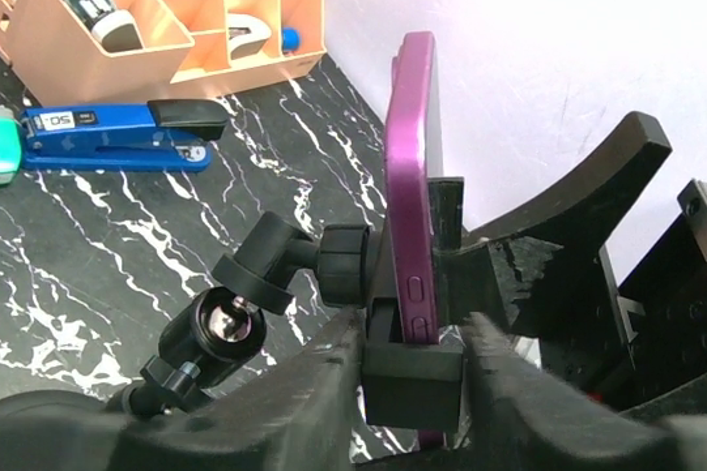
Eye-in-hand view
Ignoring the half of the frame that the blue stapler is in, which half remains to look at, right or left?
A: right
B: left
A: right
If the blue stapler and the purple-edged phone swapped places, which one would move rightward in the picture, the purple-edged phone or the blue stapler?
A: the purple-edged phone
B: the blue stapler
B: the blue stapler
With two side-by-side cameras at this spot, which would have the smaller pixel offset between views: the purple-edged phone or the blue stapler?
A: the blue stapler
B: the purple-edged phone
A: the blue stapler
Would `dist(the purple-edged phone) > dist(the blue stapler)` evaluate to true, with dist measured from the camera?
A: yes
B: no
B: no
